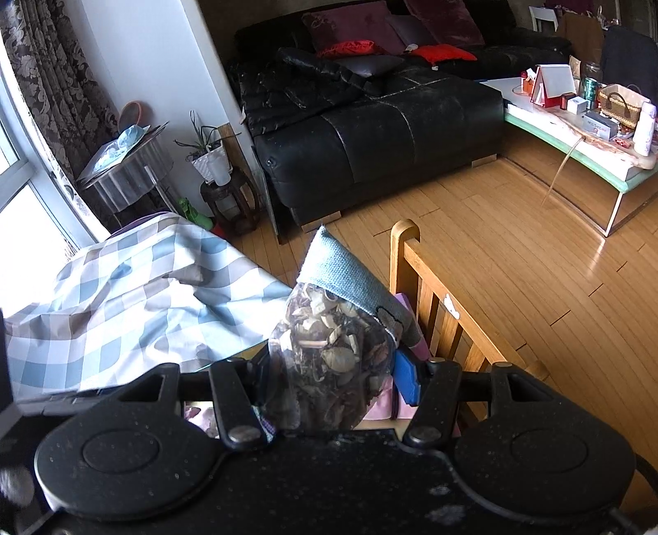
Q: I'm wondering how far pixel [489, 42] is from the wood floor at [514, 246]. Measure in metres. Reply in plain English.
A: About 2.064m.
Q: Please tell me the depth of the wood floor at [514, 246] as seen from the camera. Measure in metres. Reply in plain English.
A: Looks like 0.842m.
Q: Camera distance of pixel [499, 337]? Measure in metres. Reply in plain English.
A: Roughly 0.227m.
